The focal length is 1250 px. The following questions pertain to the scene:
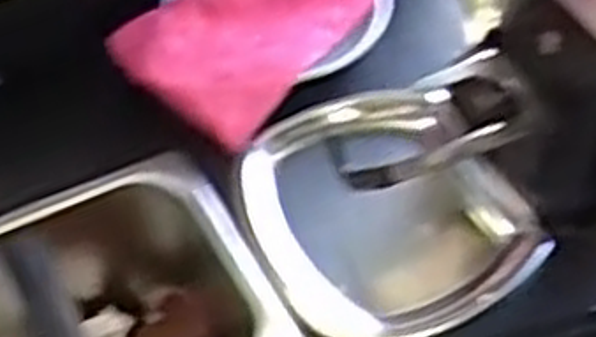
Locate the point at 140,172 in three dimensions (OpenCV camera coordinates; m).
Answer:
(-0.091, 0.002, 0.716)

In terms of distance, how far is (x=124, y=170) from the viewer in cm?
71.7

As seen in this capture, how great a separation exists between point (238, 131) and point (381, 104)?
0.275 ft

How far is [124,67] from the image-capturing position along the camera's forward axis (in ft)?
2.44

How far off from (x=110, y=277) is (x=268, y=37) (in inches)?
7.17

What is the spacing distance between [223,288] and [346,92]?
13.9 cm

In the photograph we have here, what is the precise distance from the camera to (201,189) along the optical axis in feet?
2.35

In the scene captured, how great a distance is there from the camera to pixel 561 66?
0.66 metres

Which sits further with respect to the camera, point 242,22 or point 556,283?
point 242,22

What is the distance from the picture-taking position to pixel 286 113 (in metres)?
0.73

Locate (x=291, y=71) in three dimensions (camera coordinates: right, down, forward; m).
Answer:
(-0.004, -0.058, 0.744)

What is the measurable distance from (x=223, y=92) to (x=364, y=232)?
5.28 inches

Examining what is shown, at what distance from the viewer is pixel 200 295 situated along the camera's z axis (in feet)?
2.45

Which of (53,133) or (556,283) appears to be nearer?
(556,283)

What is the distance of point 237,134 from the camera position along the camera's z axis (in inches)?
28.25

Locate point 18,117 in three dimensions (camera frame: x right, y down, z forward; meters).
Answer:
(-0.169, -0.031, 0.746)

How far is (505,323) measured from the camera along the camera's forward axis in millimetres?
651

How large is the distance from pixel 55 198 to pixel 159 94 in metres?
0.09

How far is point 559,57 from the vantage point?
663mm

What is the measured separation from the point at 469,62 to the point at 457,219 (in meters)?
0.14
